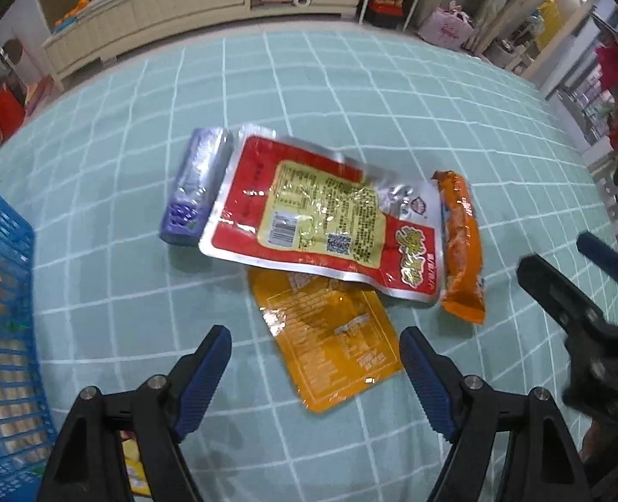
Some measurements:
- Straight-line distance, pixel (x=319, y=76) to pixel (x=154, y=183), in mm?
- 154 mm
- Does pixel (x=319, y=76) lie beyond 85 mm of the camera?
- yes
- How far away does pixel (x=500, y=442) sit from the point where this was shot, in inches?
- 4.3 in
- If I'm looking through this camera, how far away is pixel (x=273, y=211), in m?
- 0.132 m
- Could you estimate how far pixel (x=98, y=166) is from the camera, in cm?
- 14.2 cm
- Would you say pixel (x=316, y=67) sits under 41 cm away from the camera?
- yes
